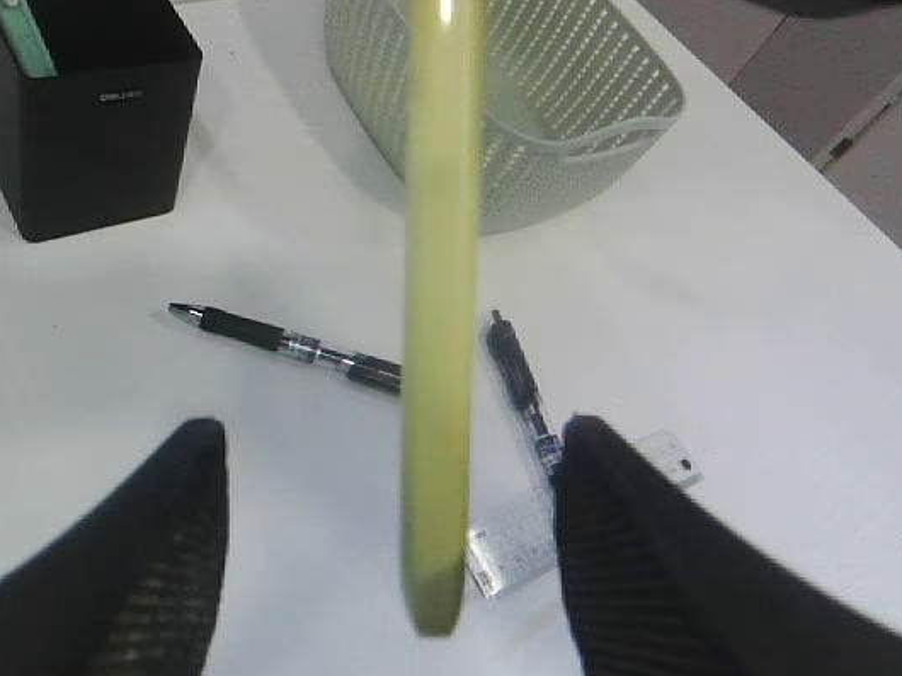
(1) Is the gripper lined up with the pen near [368, 370] to within 2 in?
Solution: No.
(2) Where along the depth axis is the pen near [368, 370], counting from the camera? [inches] A rough figure will do. Leave out the unit.
Solution: 15
